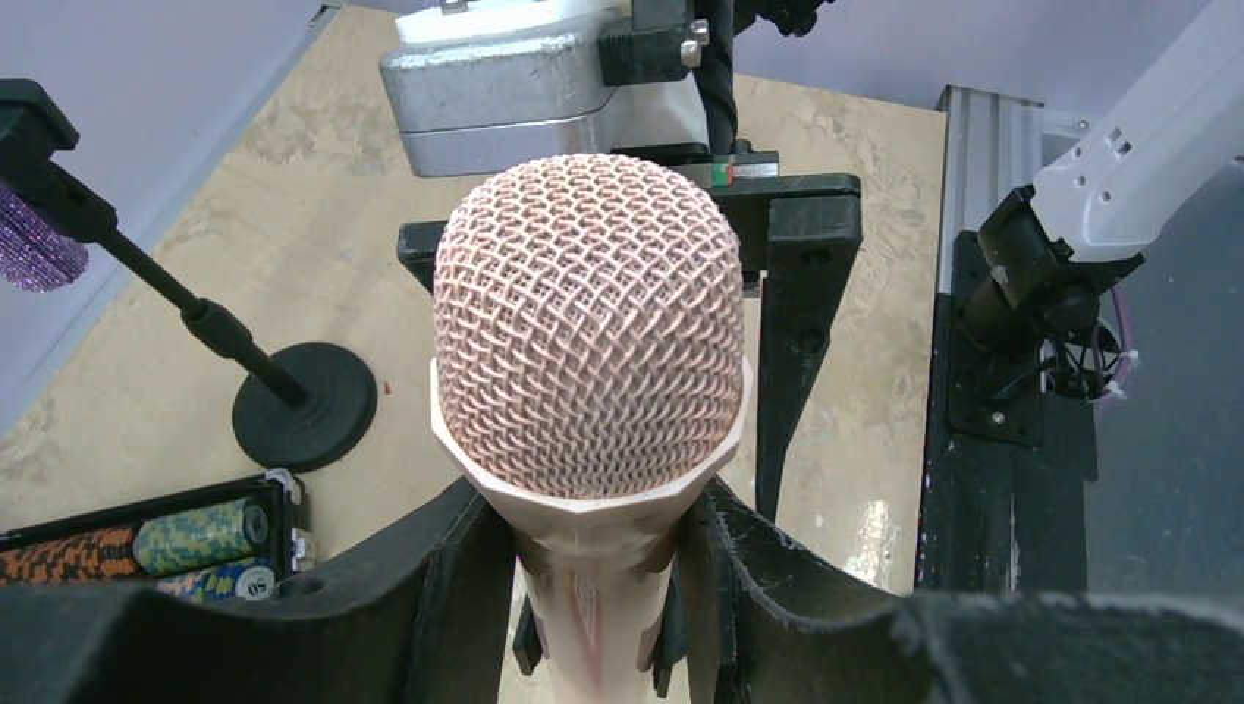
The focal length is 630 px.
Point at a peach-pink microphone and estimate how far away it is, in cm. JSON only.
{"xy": [593, 374], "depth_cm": 7.9}
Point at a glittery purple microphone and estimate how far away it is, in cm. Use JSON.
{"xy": [44, 257], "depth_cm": 31.1}
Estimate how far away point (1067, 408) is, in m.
0.493
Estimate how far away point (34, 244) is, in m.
0.304
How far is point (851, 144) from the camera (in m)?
0.638
